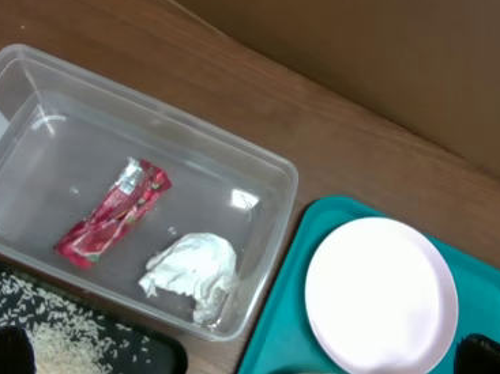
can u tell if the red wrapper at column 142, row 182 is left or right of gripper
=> Left
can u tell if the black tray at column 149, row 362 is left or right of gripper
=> Left
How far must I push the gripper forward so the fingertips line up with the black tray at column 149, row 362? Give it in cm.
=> 26.6 cm
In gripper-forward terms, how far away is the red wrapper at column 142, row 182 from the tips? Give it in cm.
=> 36.5 cm
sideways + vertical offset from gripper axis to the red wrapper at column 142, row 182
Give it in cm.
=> Left 11.2 cm; down 12.6 cm
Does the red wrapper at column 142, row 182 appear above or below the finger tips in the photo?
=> Above
